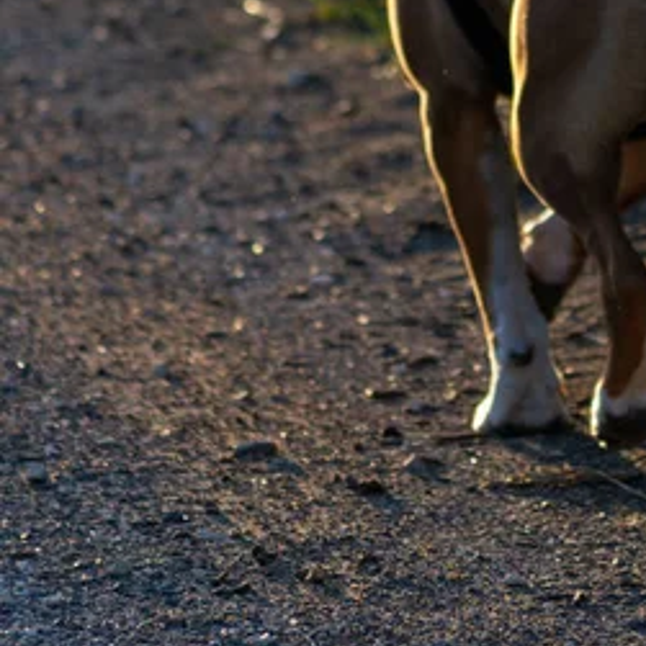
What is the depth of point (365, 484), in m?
8.89
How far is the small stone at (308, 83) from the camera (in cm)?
1346.1
